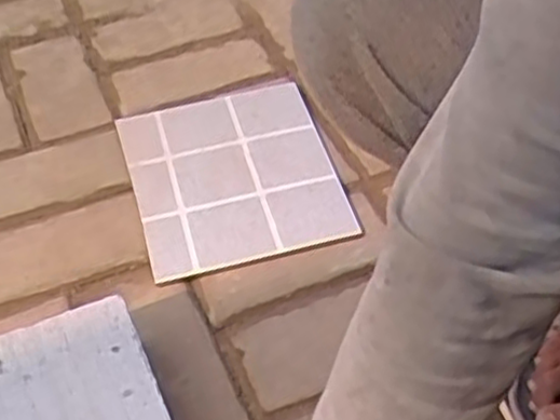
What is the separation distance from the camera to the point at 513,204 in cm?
30.4

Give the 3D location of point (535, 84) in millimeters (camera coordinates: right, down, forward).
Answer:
(93, -45, 286)

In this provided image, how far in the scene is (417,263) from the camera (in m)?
0.329

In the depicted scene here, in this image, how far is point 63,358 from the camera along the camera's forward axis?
63.5 cm

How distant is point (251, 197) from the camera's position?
84.3cm

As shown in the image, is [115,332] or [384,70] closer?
[384,70]

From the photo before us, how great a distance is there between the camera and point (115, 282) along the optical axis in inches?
30.99

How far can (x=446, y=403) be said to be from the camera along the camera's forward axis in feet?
1.126

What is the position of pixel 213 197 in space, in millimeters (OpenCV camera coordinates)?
(-71, -14, 843)

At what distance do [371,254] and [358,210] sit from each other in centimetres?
5.7

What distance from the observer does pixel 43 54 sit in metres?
1.057

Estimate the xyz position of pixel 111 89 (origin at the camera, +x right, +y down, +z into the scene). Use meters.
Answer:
(-0.209, -0.150, 0.997)

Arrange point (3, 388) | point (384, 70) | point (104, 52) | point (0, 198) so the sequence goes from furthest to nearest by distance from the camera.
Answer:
point (104, 52), point (0, 198), point (3, 388), point (384, 70)

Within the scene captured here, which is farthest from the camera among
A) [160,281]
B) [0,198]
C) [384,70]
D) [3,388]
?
[0,198]

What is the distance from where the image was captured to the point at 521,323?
1.120 ft

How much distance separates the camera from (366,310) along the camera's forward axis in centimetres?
35.2

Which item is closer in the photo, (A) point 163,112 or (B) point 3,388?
(B) point 3,388

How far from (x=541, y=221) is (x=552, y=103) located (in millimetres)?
50

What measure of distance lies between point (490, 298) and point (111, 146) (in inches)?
25.82

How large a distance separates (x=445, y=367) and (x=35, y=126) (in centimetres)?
72.8

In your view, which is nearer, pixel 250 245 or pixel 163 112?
pixel 250 245

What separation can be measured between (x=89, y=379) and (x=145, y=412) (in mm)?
56

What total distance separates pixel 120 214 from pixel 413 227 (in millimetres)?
557
